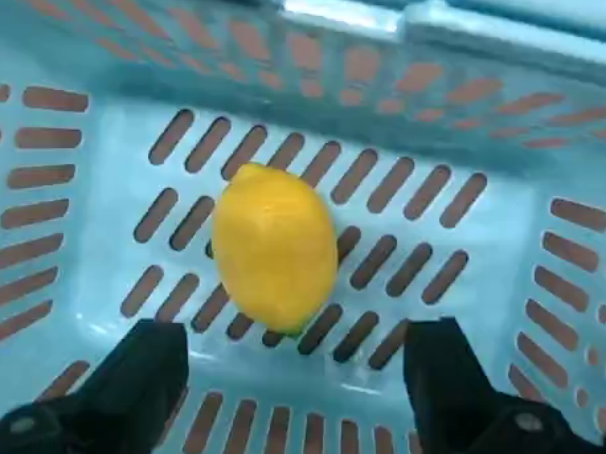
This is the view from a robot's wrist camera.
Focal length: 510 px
### How much jaw opening does the single yellow fruit at x=277, y=245 require? Reply in plain English.
7.4 centimeters or so.

### The single yellow fruit at x=277, y=245 — depth? Reply in plain English.
24.6 centimeters or so.

